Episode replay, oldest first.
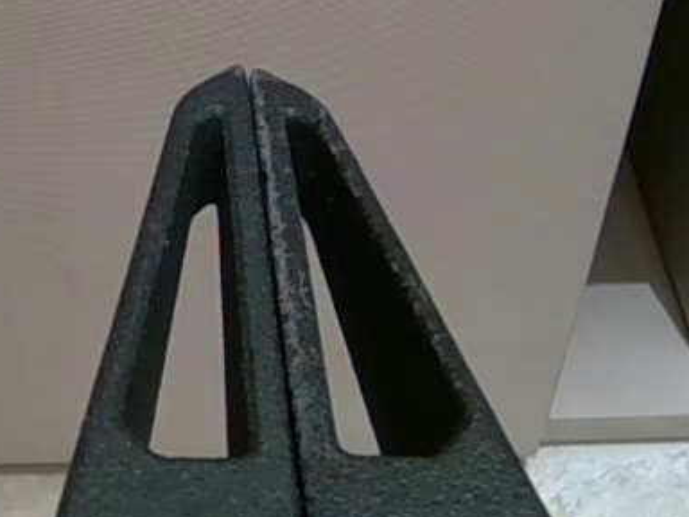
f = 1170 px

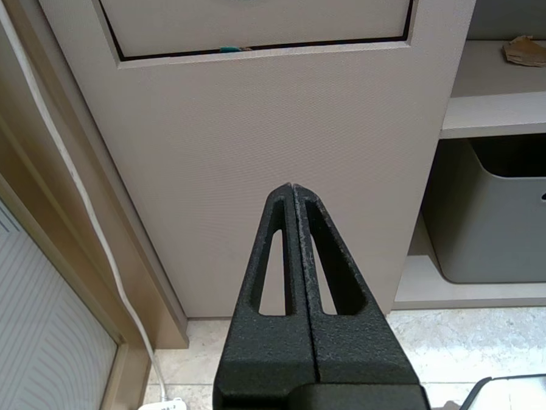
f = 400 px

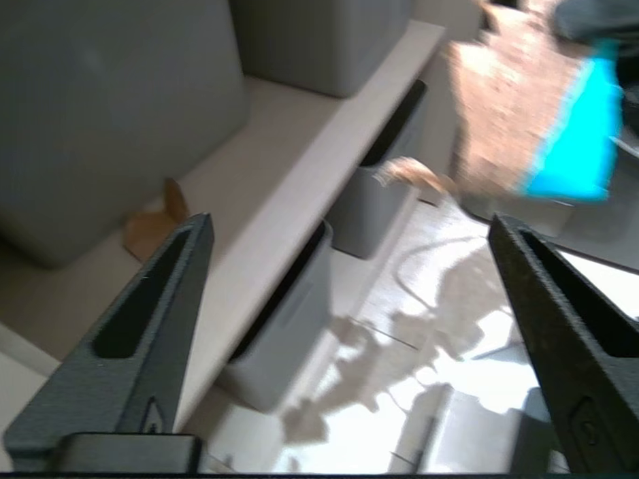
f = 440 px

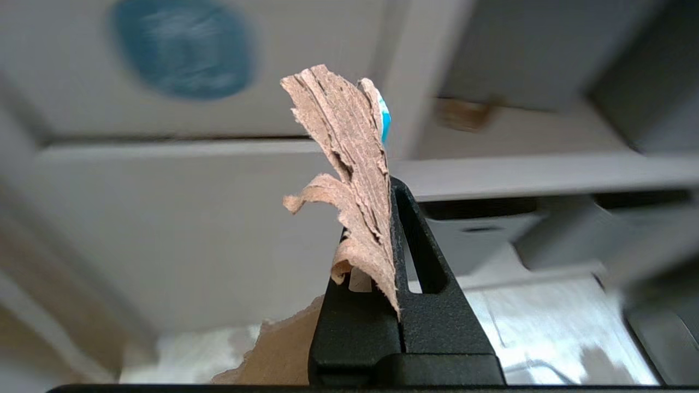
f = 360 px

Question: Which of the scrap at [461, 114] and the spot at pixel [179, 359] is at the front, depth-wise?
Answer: scrap at [461, 114]

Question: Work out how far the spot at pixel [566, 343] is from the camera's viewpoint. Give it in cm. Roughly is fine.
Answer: 88

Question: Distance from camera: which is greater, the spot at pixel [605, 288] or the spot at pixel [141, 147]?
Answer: spot at pixel [605, 288]

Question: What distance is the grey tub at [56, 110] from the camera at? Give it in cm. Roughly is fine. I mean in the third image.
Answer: 40

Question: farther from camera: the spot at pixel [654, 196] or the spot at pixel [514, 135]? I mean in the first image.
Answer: spot at pixel [654, 196]

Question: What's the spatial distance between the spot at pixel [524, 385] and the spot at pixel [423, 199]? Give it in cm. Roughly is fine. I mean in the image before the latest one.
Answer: 59

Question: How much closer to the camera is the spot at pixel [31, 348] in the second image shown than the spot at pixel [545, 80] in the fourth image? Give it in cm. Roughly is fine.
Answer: 9

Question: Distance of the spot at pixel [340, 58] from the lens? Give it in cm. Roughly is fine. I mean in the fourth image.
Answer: 29

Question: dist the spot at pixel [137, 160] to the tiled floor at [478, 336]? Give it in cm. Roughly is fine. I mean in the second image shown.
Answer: 68

